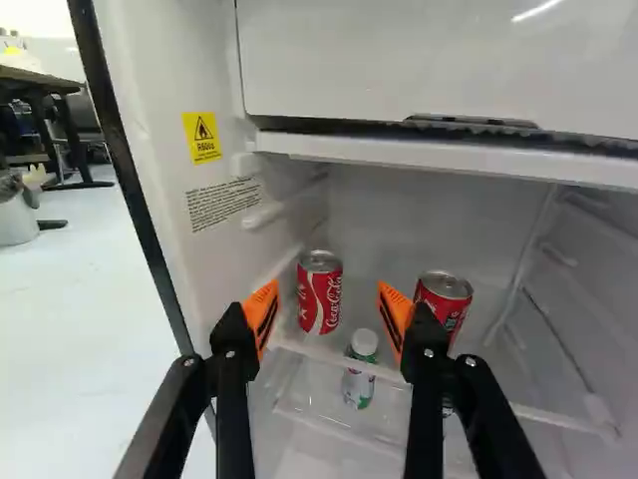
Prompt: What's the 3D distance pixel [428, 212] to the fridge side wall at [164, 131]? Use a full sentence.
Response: Taking depth into account, pixel [428, 212] and the fridge side wall at [164, 131] are 0.422 m apart.

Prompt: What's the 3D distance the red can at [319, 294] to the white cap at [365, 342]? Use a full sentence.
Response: Taking depth into account, the red can at [319, 294] and the white cap at [365, 342] are 0.125 m apart.

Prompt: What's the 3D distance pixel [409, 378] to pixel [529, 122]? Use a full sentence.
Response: Taking depth into account, pixel [409, 378] and pixel [529, 122] are 0.172 m apart.

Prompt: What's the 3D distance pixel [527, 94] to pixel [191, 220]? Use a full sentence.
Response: Taking depth into account, pixel [527, 94] and pixel [191, 220] are 0.237 m apart.

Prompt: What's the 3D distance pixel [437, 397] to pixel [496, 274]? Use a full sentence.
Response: Taking depth into account, pixel [437, 397] and pixel [496, 274] are 0.452 m apart.

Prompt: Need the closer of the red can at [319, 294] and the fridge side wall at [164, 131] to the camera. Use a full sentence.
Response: In the comparison between the red can at [319, 294] and the fridge side wall at [164, 131], the closer to the camera is the fridge side wall.

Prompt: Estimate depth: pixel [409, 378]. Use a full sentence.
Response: From the look of it, pixel [409, 378] is 0.127 m from the camera.

